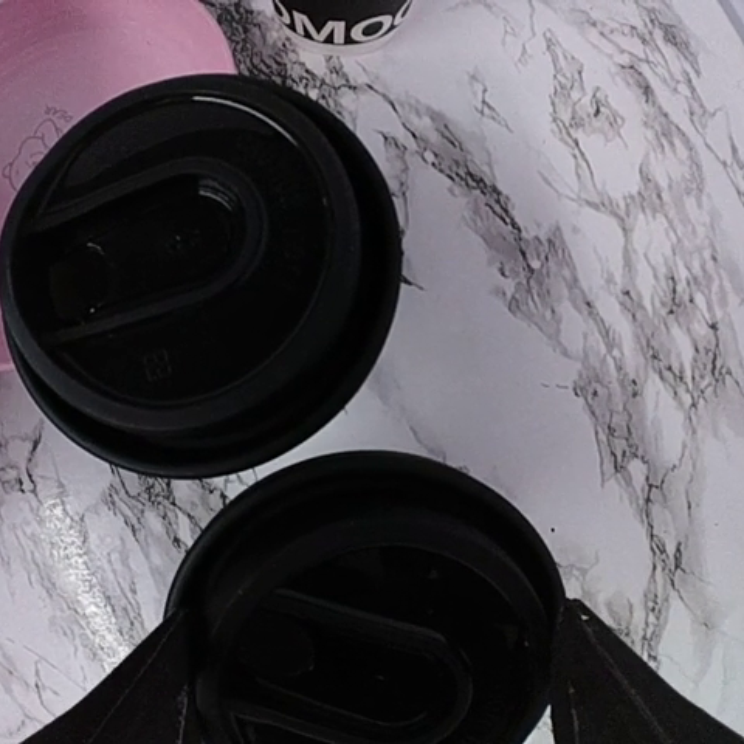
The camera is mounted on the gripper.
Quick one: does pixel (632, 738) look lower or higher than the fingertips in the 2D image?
lower
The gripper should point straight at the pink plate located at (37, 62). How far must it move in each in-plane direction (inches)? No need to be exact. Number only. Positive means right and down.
(-7, -5)
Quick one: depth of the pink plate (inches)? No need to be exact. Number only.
8
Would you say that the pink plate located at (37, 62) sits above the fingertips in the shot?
yes
